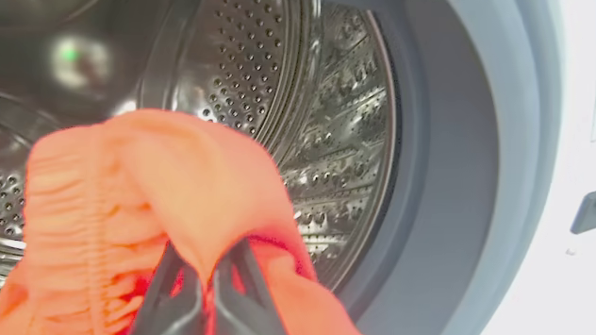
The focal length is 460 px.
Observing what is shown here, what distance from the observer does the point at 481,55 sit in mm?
179

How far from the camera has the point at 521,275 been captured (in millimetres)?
240

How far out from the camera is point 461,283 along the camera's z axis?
0.838 feet

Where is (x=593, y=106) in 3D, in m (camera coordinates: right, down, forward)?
(0.112, -0.023, 0.200)

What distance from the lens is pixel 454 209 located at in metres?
0.259

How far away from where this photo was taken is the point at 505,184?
0.721ft

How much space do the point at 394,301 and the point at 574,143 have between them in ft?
0.445

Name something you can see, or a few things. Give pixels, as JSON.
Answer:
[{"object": "red garment", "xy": [144, 192]}]

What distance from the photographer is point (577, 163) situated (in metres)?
0.214

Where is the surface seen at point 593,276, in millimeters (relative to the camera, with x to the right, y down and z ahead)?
(151, 57, 262)

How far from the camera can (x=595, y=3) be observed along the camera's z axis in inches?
6.80

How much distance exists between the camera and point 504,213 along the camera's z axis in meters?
0.228
